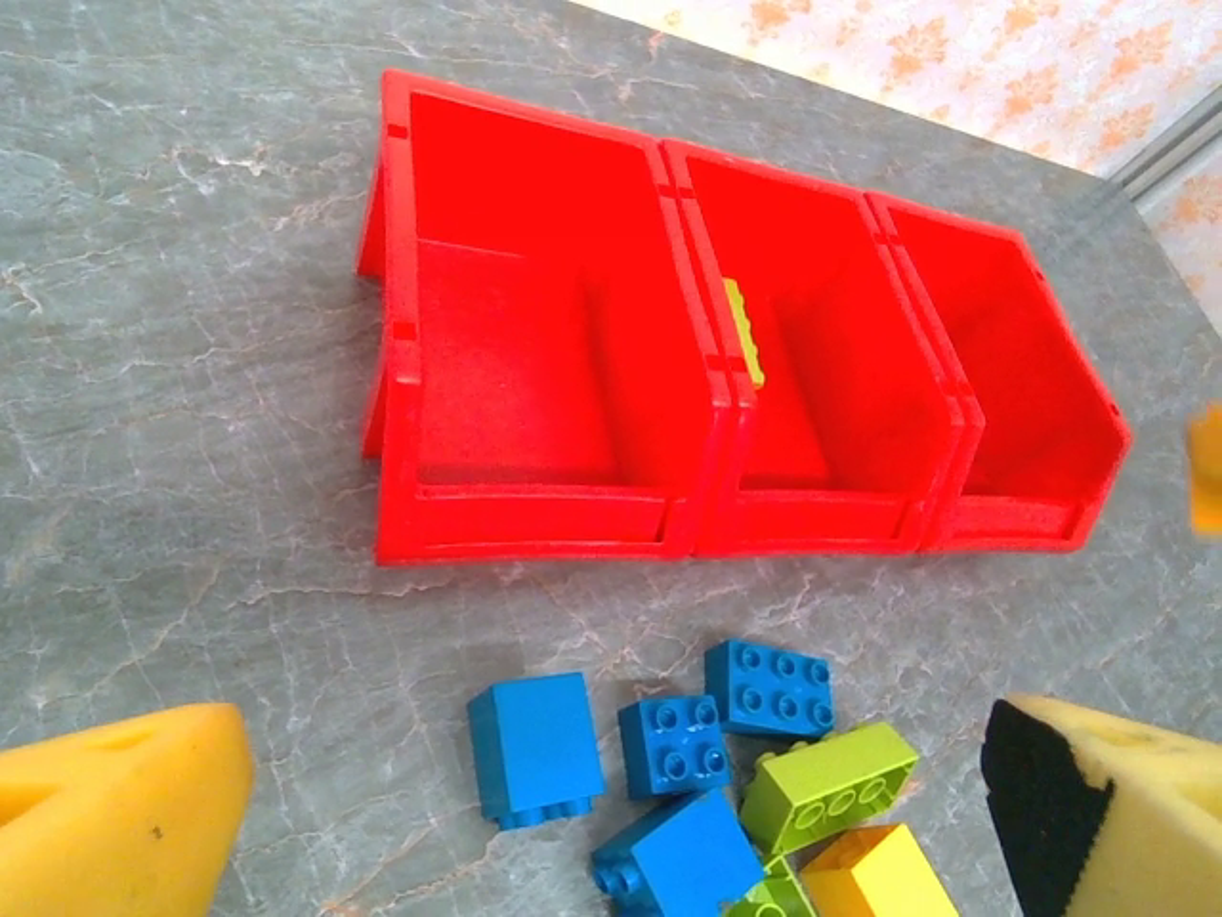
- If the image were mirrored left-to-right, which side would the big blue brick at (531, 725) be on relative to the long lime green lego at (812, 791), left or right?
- Right.
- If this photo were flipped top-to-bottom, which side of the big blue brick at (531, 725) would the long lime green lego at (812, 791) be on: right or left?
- Right.
